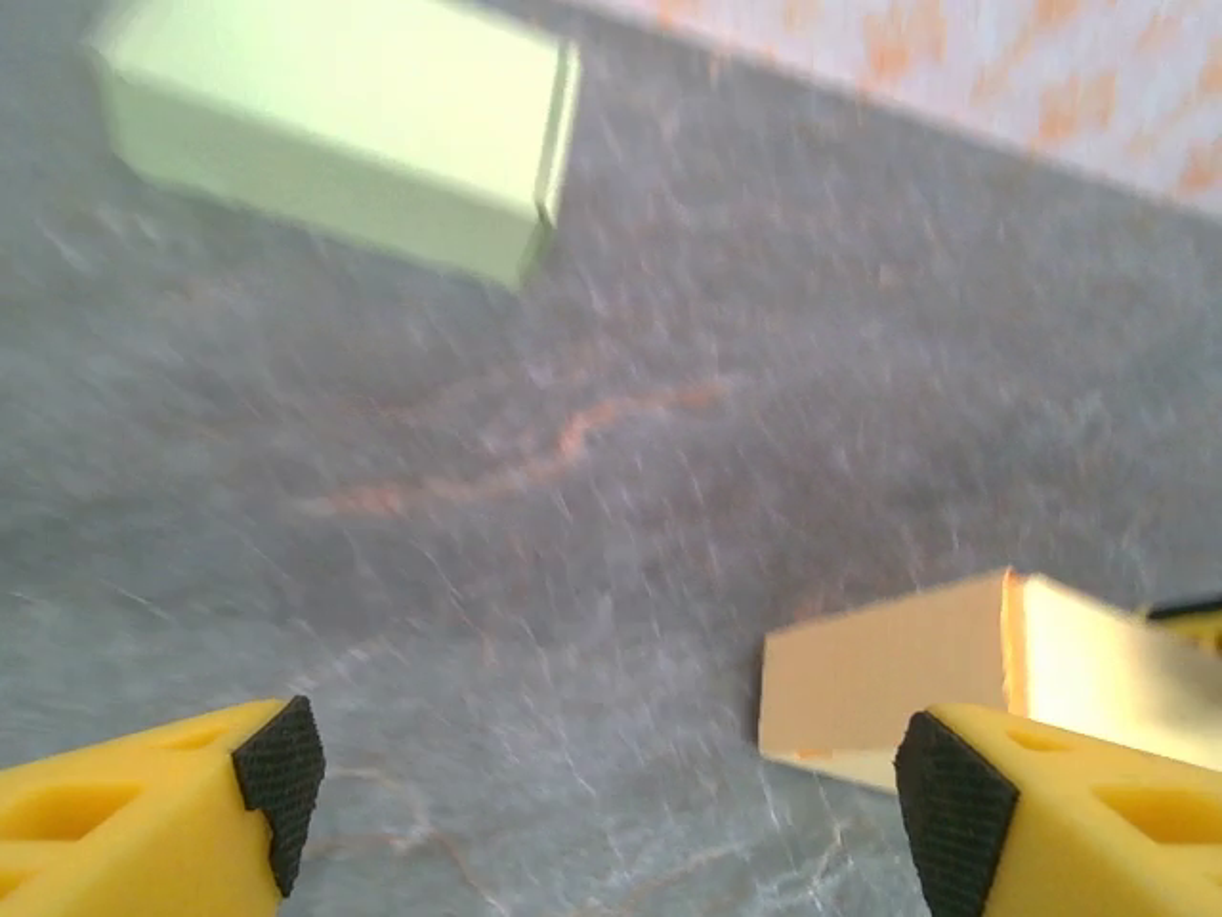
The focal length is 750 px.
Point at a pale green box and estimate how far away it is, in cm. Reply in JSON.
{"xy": [396, 125], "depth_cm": 26.5}
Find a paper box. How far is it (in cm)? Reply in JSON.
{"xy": [1007, 640], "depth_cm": 17.3}
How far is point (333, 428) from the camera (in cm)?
25.3
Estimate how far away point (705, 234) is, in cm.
36.3
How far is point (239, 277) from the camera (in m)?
0.264
